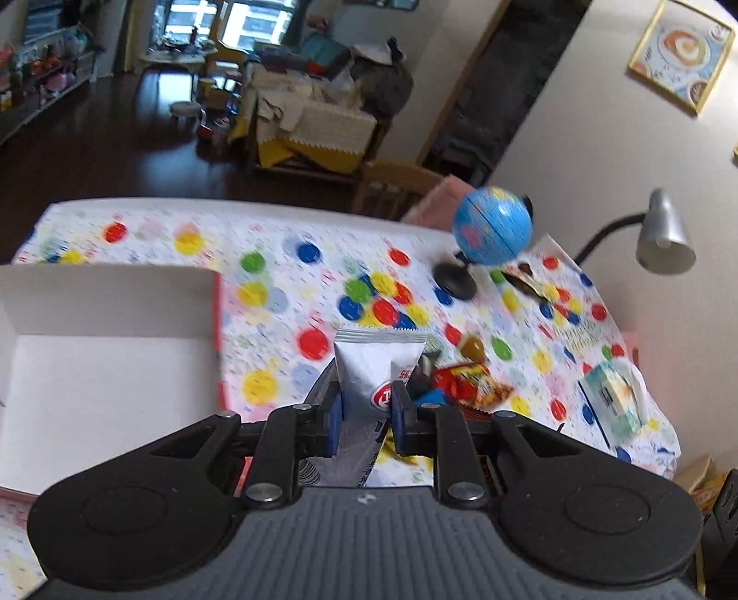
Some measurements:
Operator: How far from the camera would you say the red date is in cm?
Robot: not found
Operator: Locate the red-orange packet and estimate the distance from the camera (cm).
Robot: (x=471, y=383), 41.0 centimeters
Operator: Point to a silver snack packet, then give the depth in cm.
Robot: (x=375, y=367), 13.3 centimeters
